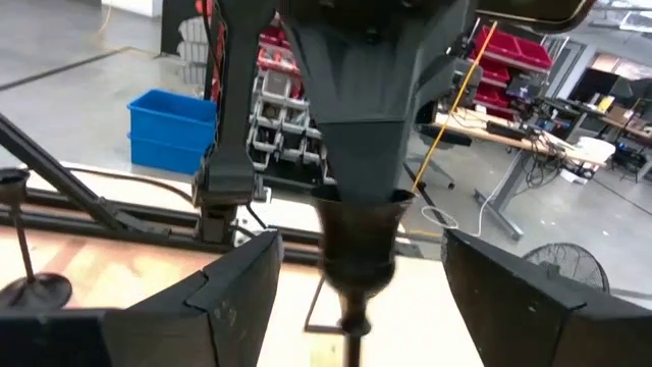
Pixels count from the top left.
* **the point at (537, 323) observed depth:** 63 mm
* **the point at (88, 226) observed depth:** 481 mm
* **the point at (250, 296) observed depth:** 77 mm
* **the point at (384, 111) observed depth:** 104 mm
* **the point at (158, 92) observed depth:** 2222 mm
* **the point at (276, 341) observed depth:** 423 mm
